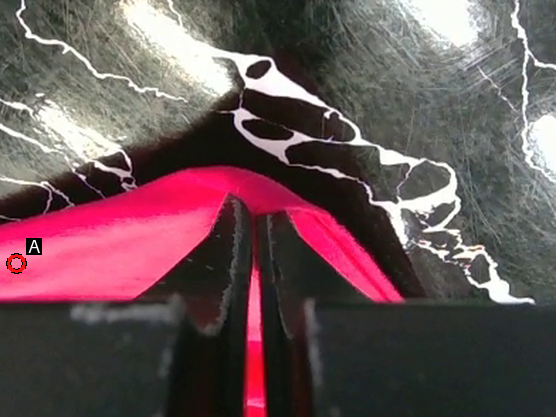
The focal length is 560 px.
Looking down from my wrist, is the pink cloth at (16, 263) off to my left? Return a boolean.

true

